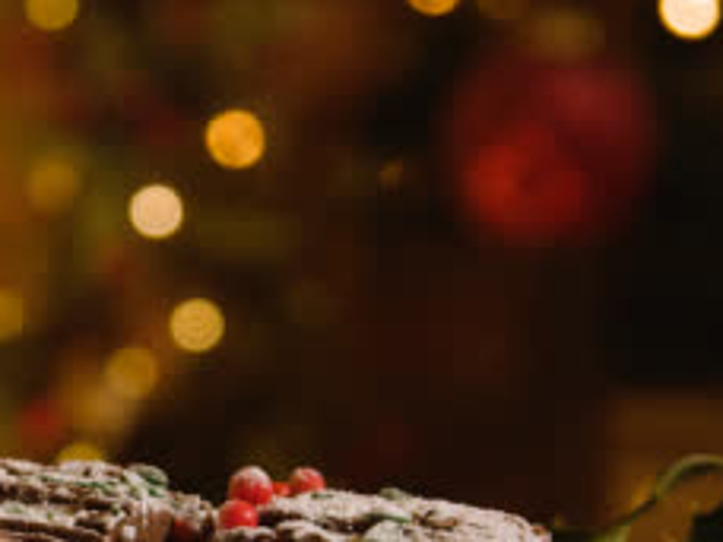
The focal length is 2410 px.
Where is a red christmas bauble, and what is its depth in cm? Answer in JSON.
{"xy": [550, 147], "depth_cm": 76.1}
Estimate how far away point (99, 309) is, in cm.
86.1
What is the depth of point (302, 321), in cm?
82.5
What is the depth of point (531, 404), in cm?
91.6
